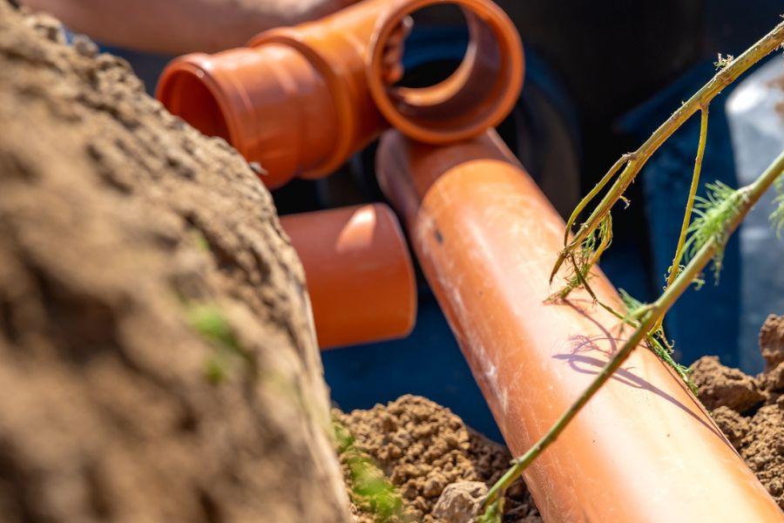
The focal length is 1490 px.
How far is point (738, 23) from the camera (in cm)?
164.5
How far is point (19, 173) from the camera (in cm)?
61.4
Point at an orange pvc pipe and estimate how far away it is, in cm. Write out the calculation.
Location: (355, 273)
Endpoints: (328, 210), (382, 339)
Size in pixels = √((382 - 328)² + (339 - 210)²) = 140 px
Actual size ≈ 11.5 cm
Distance from the camera = focal length · actual size / size in pixels = 1490 · 11.5 / 140 = 122.4 cm
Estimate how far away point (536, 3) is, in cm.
160.0
